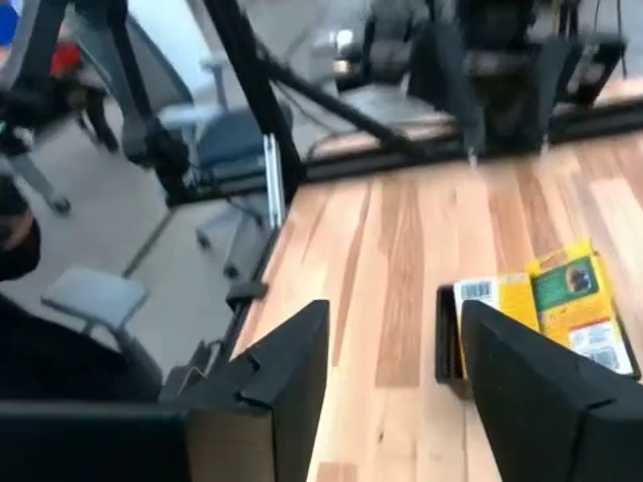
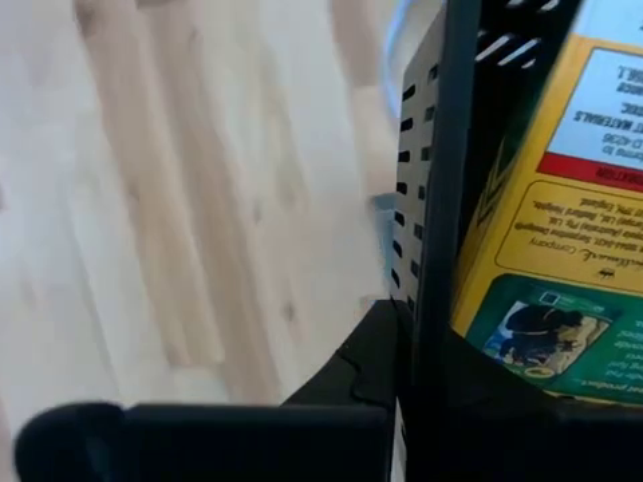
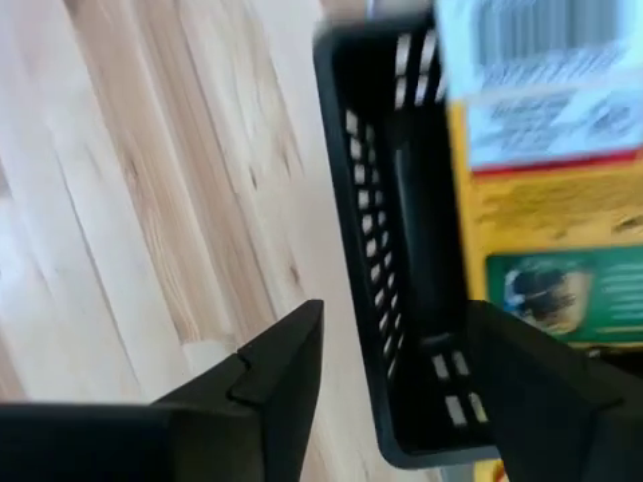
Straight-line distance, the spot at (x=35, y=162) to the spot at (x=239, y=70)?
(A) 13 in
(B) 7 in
B
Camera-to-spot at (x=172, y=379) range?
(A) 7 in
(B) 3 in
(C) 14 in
C
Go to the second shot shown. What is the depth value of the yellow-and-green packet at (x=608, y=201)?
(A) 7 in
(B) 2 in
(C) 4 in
C
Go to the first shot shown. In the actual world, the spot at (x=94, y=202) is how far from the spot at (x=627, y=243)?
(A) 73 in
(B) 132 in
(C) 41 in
B
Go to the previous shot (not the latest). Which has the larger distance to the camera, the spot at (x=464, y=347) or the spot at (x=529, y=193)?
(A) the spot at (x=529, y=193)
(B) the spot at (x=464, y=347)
A
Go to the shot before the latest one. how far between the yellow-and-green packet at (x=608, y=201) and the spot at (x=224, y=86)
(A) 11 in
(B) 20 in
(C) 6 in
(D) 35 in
A
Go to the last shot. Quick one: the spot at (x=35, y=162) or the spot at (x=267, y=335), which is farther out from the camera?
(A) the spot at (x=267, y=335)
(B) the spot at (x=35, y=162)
B
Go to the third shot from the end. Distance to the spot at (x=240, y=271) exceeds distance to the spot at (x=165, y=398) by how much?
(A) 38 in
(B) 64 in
B
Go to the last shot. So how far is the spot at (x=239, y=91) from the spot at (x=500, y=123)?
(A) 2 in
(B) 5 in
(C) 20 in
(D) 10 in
D
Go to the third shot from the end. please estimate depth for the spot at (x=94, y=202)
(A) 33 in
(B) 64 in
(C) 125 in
C
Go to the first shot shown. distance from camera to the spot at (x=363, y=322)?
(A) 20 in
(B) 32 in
A
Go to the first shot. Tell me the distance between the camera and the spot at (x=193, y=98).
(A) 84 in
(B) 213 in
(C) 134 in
A
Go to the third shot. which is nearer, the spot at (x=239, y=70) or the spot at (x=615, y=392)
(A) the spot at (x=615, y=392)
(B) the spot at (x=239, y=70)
A
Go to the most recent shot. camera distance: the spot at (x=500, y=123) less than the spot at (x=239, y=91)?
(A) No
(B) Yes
B
